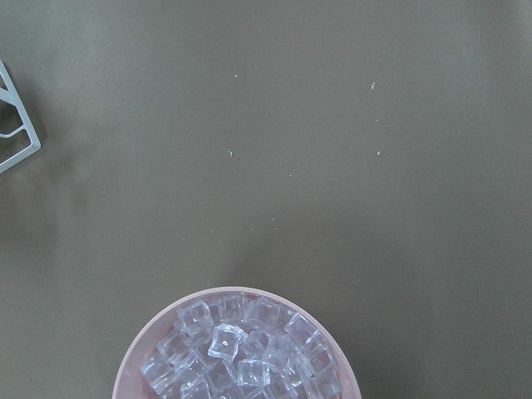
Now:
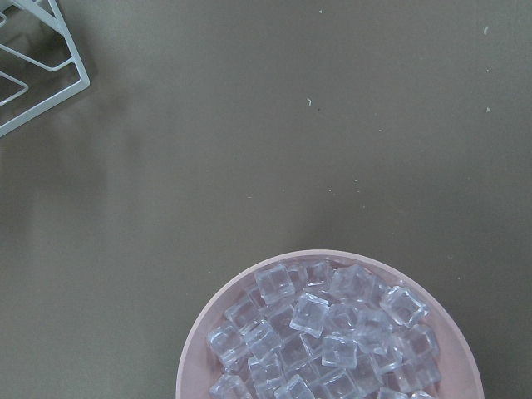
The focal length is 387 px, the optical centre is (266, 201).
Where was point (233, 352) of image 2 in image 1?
[165, 379]
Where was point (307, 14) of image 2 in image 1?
[225, 79]
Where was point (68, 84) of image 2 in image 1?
[21, 148]
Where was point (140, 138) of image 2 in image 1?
[86, 192]
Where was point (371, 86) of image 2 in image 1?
[281, 138]
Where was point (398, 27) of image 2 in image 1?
[301, 86]
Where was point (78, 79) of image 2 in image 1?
[30, 143]
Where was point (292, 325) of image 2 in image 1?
[210, 352]
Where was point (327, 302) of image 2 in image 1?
[240, 330]
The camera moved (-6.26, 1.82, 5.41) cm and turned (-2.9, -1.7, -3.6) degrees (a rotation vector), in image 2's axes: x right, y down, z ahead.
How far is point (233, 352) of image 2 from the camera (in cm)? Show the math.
Same point in image 1: (165, 379)
Lens distortion: small
With the camera's turn undone = (165, 379) rotated by (2.9, 1.7, 3.6) degrees = (169, 348)
Disparity in x = 169 − 233 = -64 px
Pixels from centre = 169 − 266 = -97 px
Depth = (focal length × move right − pixels from centre × move ahead) / disparity = (387 × (-6.26) − (-97) × 5.41) / (-64) = (-2422.62 − (-524.77)) / (-64) = -1897.85 / (-64) = 29.7 cm
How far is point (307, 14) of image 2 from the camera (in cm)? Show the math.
Same point in image 1: (225, 79)
Lens distortion: small
With the camera's turn undone = (225, 79) rotated by (2.9, 1.7, 3.6) degrees = (244, 55)
Disparity in x = 244 − 307 = -63 px
Pixels from centre = 244 − 266 = -22 px
Depth = (focal length × move right − pixels from centre × move ahead) / disparity = (387 × (-6.26) − (-22) × 5.41) / (-63) = (-2422.62 − (-119.02)) / (-63) = -2303.6 / (-63) = 36.6 cm
